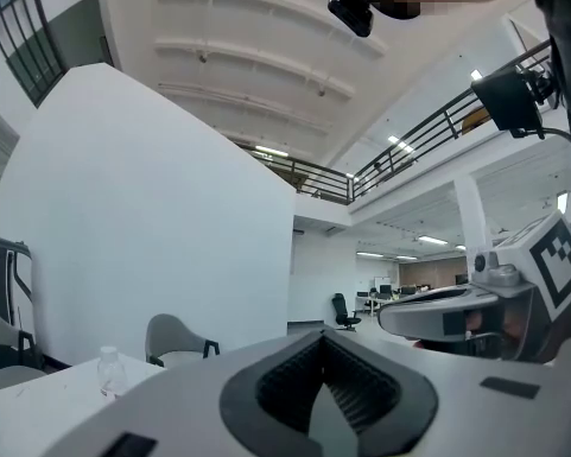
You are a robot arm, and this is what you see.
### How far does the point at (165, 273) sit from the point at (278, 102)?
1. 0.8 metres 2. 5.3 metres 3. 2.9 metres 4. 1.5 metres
2.

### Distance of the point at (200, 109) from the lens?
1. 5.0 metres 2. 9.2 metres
1.

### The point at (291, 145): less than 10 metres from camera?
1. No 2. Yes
2.

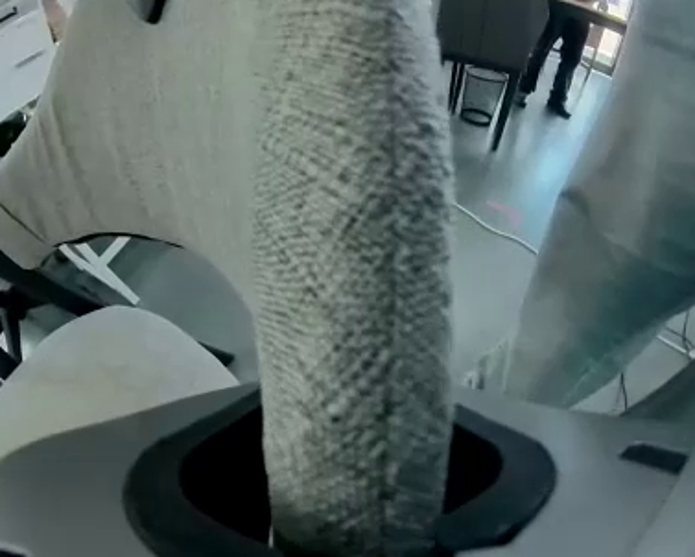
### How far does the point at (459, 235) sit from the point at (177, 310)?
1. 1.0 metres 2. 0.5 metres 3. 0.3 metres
1.

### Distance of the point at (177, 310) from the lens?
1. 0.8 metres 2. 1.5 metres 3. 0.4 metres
1.

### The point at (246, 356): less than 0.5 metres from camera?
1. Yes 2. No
2.

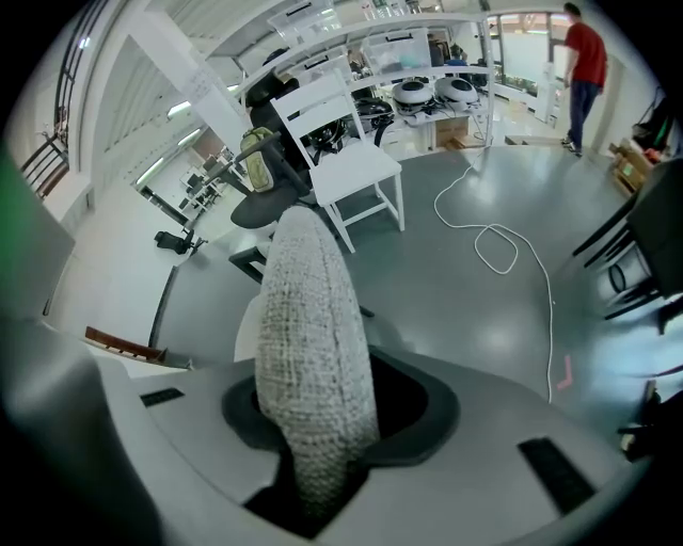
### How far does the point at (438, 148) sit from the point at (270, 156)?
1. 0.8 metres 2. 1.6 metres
2.

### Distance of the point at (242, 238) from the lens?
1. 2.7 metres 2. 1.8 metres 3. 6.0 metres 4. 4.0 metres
2.

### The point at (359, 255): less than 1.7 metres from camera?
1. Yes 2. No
1.

